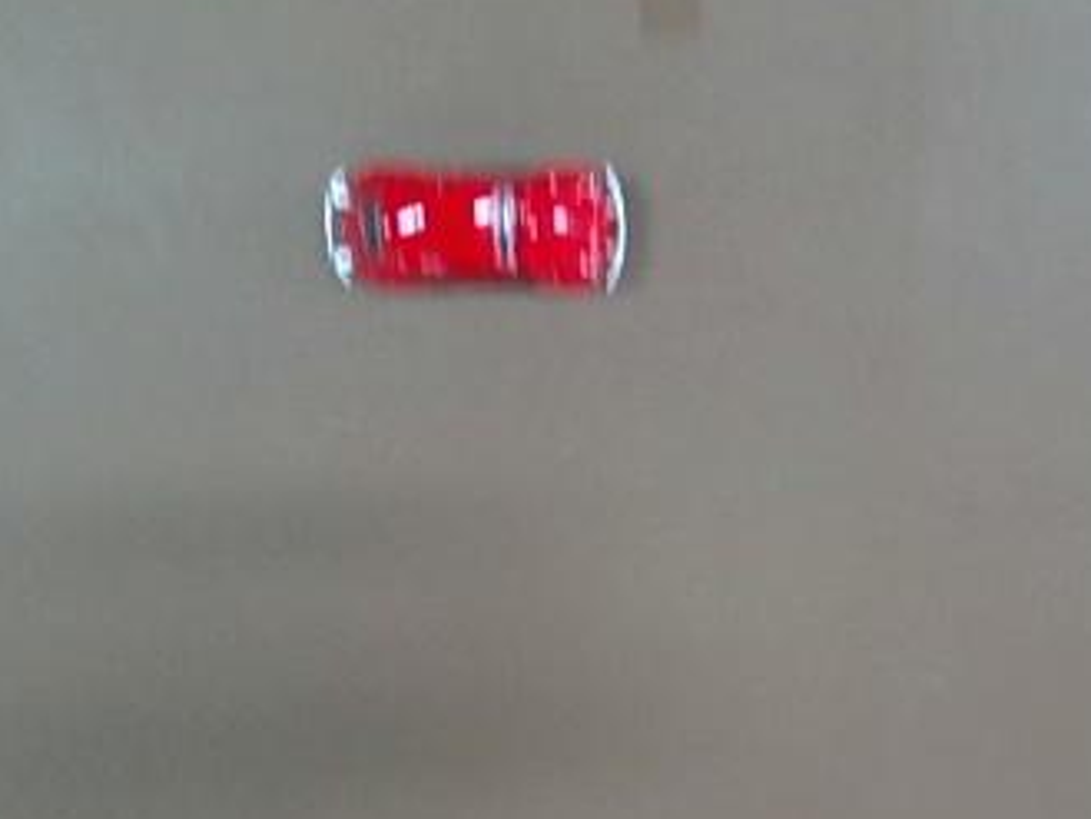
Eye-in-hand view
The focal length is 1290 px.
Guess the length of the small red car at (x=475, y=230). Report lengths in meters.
Around 0.121 meters long.
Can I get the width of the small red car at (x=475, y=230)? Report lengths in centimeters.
Around 4.4 centimeters, I'd say.
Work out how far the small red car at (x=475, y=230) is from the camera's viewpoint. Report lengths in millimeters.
Estimated at 489 millimeters.
